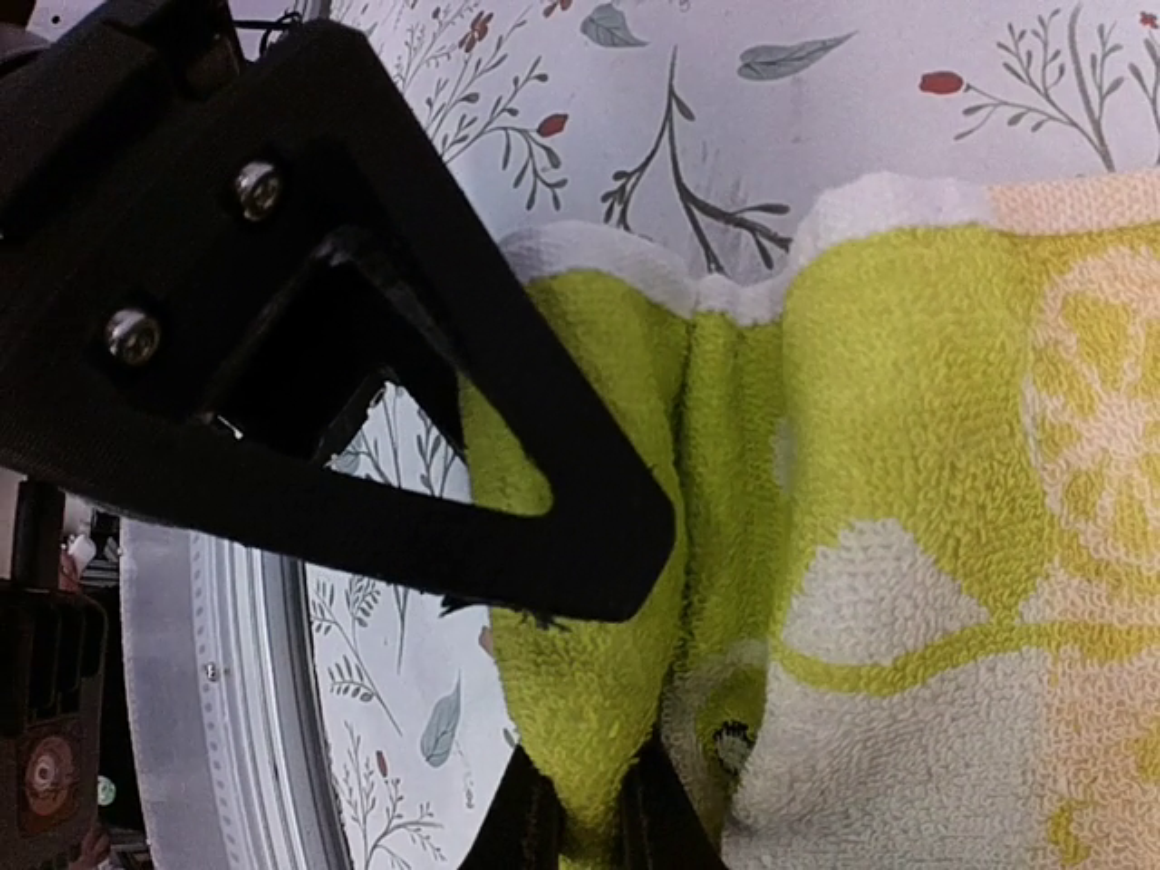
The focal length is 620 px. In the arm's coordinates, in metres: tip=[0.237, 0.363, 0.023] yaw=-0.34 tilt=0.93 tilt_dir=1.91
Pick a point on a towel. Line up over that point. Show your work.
Towel: at (892, 647)
Going straight down, the gripper lands at: (650, 725)
Gap right in the image ≈ 0.050 m
Gap up in the image ≈ 0.018 m
Image right, in the arm's axes = (cos(yaw), sin(yaw)) = (cos(-0.34), sin(-0.34)) = (0.943, -0.333)
Image up, in the arm's axes = (-sin(yaw), cos(yaw)) = (0.333, 0.943)
Move = gap right × image right + gap up × image up = 0.050 × (0.943, -0.333) + 0.018 × (0.333, 0.943) = (0.053, 0.000) m
Goal = tip + move = (0.237, 0.363) + (0.053, 0.000) = (0.290, 0.363) m
Distance to move = √(0.053² + 0.000²) = 0.053 m
Lined up already (within 0.02 m)? 0.053 ≥ 0.02, so no
